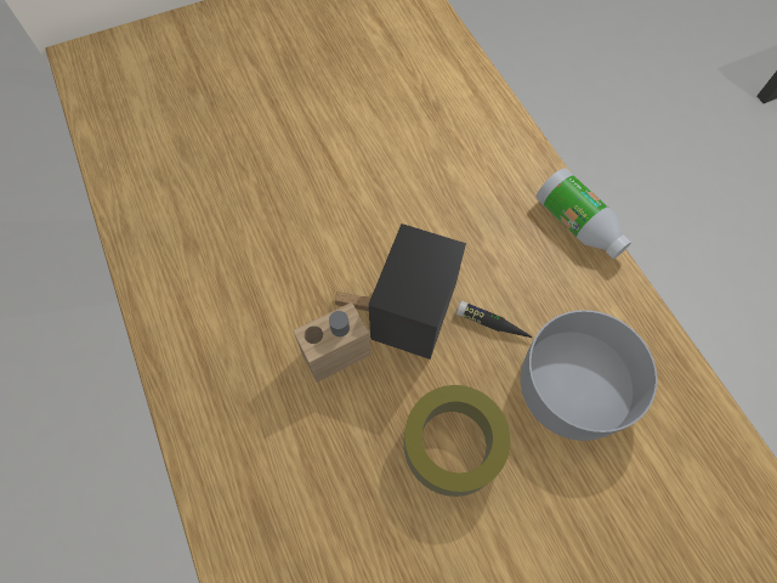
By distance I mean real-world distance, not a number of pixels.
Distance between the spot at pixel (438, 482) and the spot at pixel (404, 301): 19.2 centimetres
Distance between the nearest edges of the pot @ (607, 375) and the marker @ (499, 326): 0.7 centimetres
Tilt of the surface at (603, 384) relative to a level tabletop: 0°
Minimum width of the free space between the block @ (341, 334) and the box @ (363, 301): 2.4 centimetres
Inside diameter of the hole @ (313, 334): 2.1 centimetres
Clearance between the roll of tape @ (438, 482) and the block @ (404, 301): 4.8 centimetres
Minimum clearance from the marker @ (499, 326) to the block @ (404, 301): 1.2 centimetres
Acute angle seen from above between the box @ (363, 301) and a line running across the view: 12°
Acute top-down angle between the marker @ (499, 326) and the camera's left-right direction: 24°
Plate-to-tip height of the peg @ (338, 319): 2.4 centimetres
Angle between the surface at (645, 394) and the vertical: 2°
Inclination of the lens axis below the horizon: 65°
